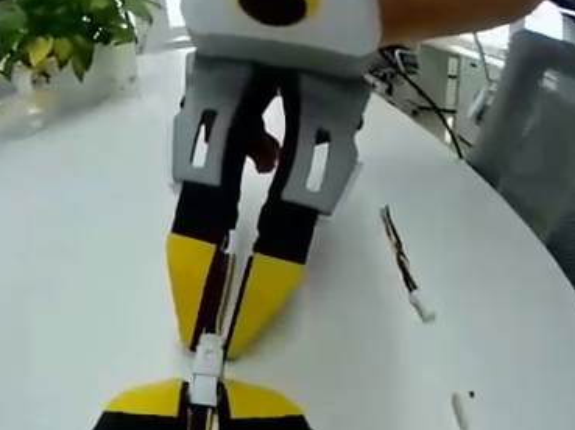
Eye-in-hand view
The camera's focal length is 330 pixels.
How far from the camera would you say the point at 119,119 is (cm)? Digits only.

44.6

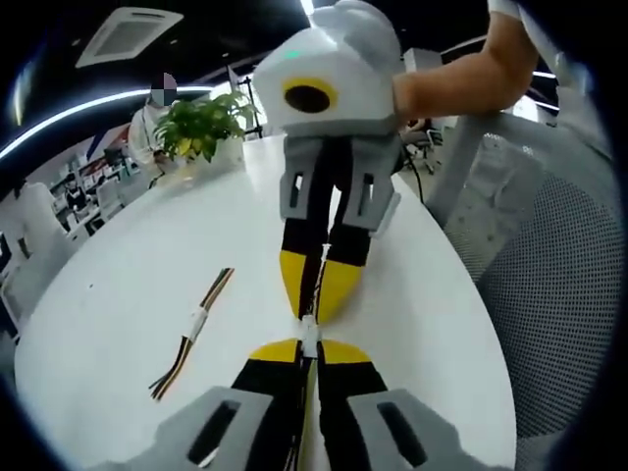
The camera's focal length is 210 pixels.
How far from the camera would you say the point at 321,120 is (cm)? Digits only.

10.1

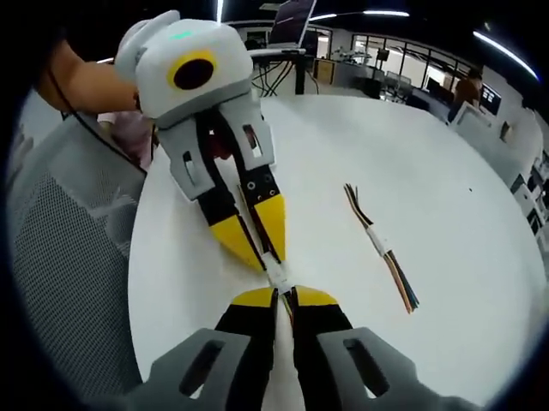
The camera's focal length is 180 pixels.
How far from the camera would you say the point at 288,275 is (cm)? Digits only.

14.4

